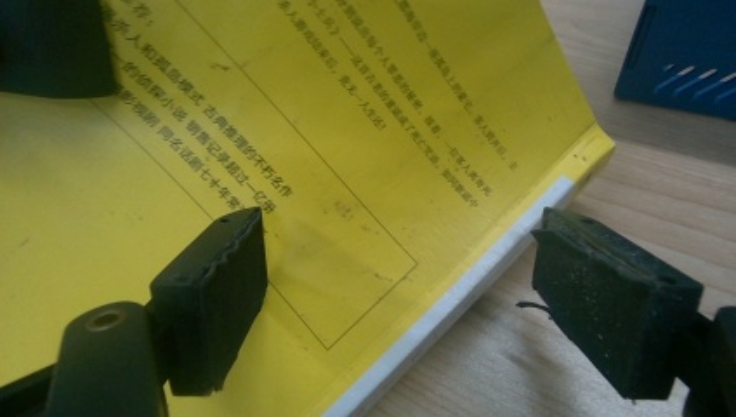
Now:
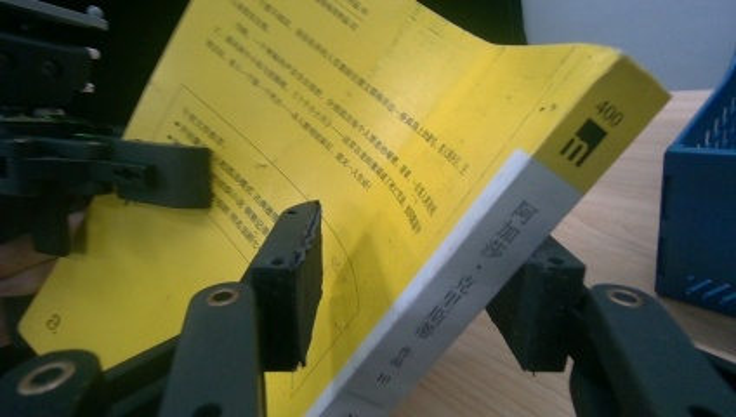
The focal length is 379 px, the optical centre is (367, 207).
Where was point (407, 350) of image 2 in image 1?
moved
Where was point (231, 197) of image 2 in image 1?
moved
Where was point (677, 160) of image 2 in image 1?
out of view
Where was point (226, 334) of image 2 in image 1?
on the gripper
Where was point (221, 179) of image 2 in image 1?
moved
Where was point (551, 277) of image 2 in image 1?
on the gripper
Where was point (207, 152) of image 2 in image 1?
moved
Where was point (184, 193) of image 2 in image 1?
moved
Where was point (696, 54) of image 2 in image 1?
out of view
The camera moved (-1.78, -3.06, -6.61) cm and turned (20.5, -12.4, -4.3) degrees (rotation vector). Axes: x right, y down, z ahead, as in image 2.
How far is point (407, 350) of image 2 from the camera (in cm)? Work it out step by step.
In image 1: it moved, so can't triangulate
Depth ≈ 9.0 cm
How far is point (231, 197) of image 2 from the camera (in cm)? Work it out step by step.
In image 1: it moved, so can't triangulate
Depth ≈ 13.8 cm
